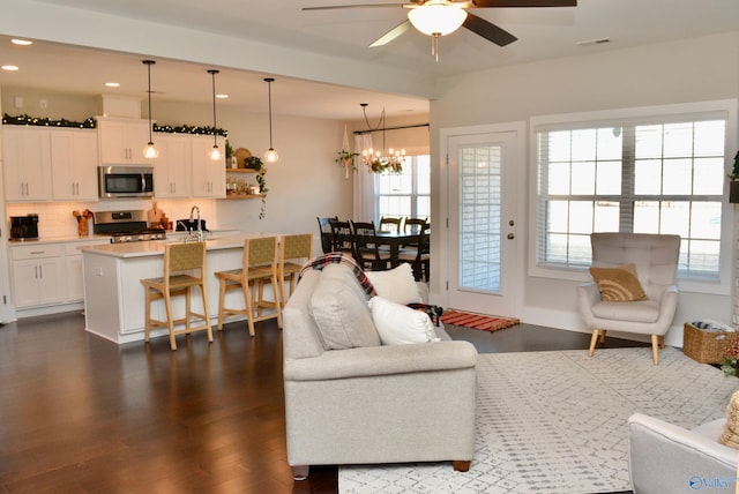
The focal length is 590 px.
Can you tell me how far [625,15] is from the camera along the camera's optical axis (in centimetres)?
447

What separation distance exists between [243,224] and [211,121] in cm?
171

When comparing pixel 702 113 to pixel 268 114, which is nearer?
pixel 702 113

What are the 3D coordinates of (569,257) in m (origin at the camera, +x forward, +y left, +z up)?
(6.08, -2.07, -0.11)

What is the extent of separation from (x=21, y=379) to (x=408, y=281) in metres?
3.12

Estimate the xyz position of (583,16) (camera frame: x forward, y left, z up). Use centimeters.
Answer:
(450, -164, 176)

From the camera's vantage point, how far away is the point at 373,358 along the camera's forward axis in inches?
112

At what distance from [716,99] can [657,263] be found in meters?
1.49

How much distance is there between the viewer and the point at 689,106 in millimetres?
5215

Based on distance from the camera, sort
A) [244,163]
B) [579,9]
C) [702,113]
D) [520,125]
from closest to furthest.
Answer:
[579,9] < [702,113] < [520,125] < [244,163]

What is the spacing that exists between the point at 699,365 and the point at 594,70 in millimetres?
2904

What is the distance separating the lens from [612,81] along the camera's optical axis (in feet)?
18.6

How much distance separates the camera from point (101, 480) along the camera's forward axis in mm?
2971

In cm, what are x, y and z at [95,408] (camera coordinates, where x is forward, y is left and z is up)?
(397, 185, -109)

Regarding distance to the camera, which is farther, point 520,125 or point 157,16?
point 520,125

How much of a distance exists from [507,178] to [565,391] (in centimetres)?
292

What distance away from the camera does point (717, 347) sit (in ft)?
15.7

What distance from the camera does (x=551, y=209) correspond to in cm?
620

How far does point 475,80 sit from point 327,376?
15.7ft

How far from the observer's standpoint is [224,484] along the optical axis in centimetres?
292

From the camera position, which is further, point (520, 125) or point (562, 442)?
point (520, 125)

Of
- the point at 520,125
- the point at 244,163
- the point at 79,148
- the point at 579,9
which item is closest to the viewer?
the point at 579,9

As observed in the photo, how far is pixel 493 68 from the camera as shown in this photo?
6453 mm
